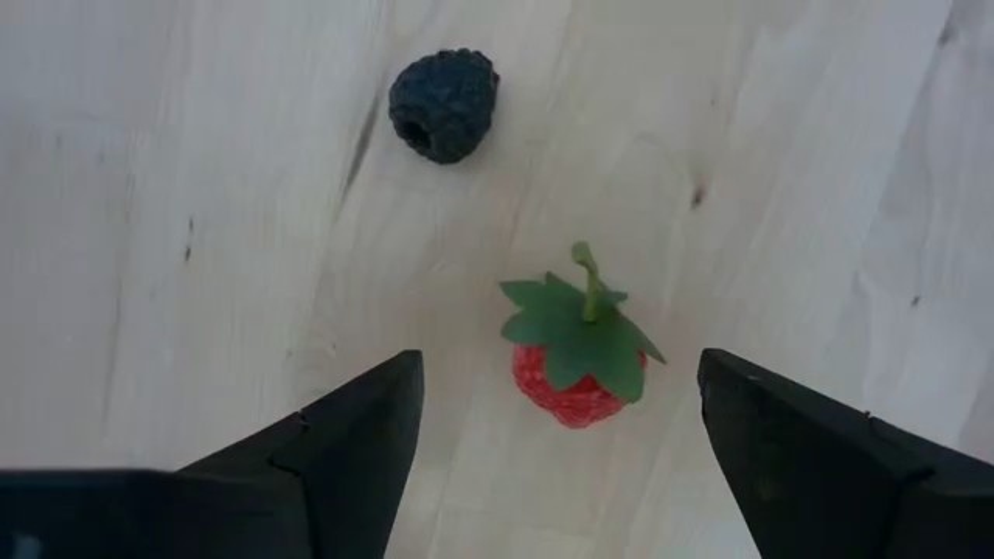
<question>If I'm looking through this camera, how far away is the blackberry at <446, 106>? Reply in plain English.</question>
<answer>About 11.4 centimetres.</answer>
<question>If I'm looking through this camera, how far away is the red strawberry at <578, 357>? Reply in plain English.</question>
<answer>About 11.4 centimetres.</answer>
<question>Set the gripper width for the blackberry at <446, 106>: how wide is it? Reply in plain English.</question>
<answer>Probably around 2.9 centimetres.</answer>
